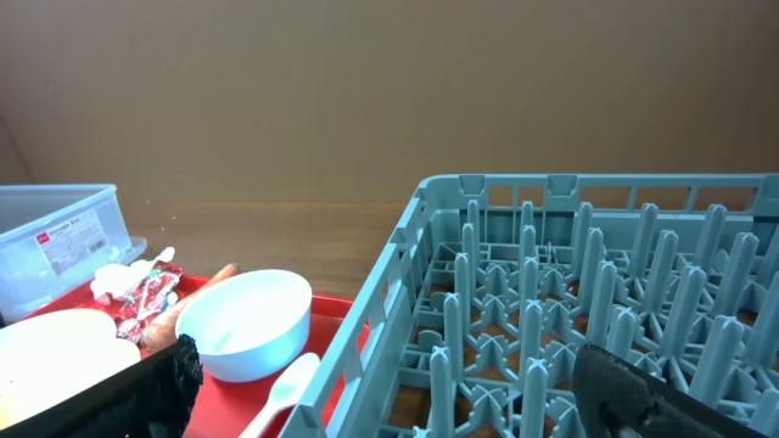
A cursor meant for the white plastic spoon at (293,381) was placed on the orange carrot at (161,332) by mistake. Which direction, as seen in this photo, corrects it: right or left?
right
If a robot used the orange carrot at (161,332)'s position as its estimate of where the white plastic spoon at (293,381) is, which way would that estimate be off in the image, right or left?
left
